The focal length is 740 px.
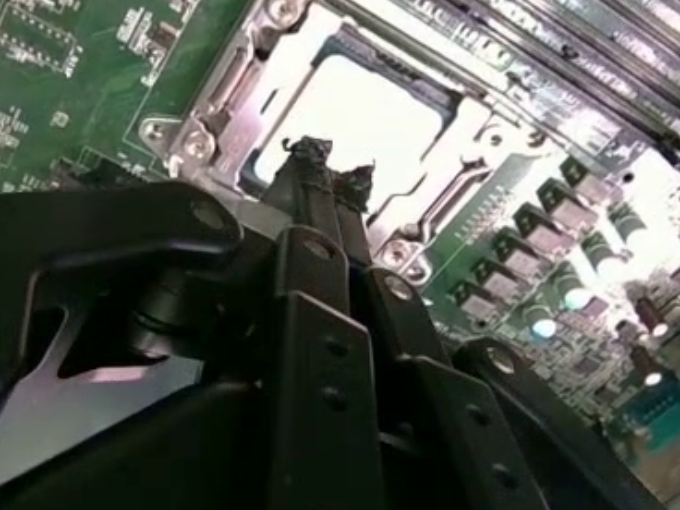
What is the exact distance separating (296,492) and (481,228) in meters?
0.17

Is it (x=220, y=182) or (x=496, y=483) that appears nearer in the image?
(x=496, y=483)

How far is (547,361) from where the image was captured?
0.27m

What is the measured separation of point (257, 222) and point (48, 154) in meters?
0.11

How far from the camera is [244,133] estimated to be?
0.20 meters

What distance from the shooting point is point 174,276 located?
103mm

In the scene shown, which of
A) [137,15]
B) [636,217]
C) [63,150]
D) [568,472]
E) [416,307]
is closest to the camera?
[568,472]

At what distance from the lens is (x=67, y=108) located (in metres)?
0.20

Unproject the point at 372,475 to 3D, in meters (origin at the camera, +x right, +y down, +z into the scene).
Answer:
(0.003, 0.022, 0.074)

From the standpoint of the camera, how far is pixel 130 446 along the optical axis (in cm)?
7.2

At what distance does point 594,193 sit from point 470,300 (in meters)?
0.05

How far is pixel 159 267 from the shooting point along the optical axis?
102mm

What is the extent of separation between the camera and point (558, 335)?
259mm

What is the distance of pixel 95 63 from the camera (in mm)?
196

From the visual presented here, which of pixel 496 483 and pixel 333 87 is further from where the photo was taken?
pixel 333 87

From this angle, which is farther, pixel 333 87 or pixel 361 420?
pixel 333 87

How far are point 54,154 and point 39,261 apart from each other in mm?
140

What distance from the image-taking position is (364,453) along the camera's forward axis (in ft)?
0.25

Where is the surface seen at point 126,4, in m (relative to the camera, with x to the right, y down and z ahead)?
(-0.056, -0.066, 0.187)

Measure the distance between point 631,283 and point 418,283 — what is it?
6.8 cm

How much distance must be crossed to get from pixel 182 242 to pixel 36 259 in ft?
0.08

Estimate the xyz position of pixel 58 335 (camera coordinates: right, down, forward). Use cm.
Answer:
(-3.6, 1.0, 9.1)

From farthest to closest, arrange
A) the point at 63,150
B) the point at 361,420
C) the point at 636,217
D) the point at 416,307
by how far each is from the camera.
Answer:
the point at 636,217 → the point at 63,150 → the point at 416,307 → the point at 361,420
